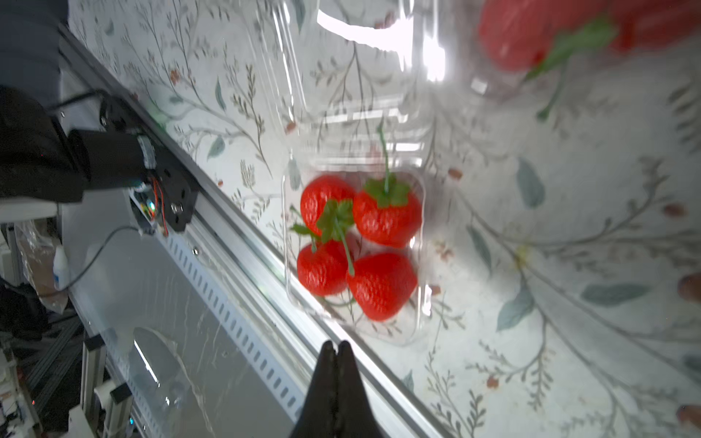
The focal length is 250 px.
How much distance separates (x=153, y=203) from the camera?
11.92 inches

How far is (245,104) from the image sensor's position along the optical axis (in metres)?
0.217

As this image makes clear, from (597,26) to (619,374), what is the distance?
0.485ft

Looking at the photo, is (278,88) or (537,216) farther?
(278,88)

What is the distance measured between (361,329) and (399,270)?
0.238 ft

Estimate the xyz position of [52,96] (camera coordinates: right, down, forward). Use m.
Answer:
(-0.513, -0.197, 0.436)

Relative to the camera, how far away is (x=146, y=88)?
291 mm

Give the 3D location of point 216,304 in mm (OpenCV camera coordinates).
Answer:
(-144, 97, 286)

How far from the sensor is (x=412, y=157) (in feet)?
0.507

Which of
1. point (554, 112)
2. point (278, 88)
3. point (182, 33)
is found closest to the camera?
point (554, 112)

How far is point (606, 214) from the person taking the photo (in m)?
0.115

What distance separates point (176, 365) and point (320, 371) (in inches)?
15.91

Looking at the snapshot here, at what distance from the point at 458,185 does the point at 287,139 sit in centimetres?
13.2

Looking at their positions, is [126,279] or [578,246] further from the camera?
[126,279]

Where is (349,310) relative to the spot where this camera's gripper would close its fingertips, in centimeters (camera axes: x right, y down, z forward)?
(0.7, 2.1, 10.2)

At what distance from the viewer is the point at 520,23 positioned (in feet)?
0.311

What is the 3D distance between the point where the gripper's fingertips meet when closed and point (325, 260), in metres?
0.071

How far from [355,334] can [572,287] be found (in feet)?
0.461

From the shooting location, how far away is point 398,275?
14.7cm

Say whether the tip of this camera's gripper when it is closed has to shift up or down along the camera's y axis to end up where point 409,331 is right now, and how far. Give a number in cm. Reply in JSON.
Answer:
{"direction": "down", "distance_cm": 2.6}

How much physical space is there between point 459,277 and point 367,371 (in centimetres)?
10.0

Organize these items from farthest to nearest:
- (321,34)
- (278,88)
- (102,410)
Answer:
(102,410) > (278,88) > (321,34)

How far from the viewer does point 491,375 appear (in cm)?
15.1

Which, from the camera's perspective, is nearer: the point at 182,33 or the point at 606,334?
the point at 606,334

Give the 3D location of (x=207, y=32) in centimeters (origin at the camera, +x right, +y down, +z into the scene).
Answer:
(-12.2, -15.7, 22.6)

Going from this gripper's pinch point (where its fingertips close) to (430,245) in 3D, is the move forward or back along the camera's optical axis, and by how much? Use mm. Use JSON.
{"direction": "forward", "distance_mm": 63}

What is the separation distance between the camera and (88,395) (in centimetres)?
57.6
